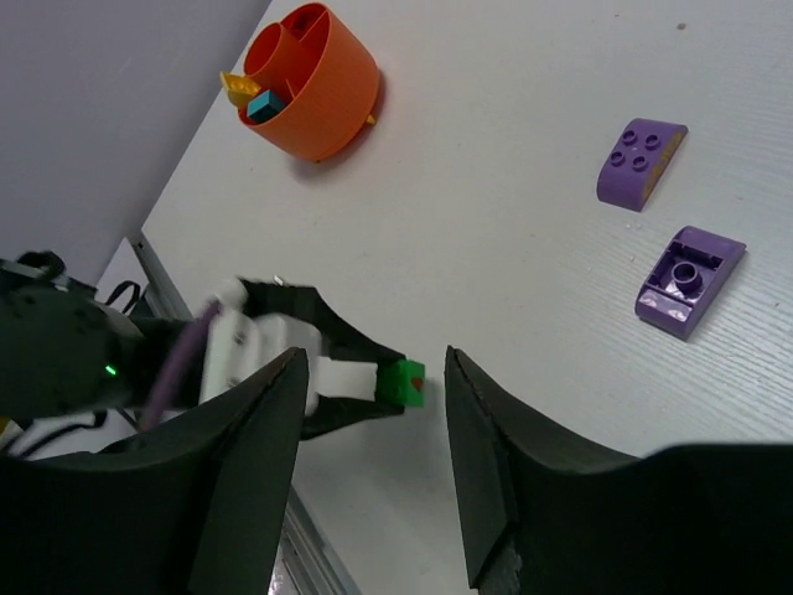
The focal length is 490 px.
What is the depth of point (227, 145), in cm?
75.8
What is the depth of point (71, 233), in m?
0.852
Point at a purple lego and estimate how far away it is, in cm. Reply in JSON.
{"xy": [637, 161], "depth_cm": 31.7}
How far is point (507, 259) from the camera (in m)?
0.378
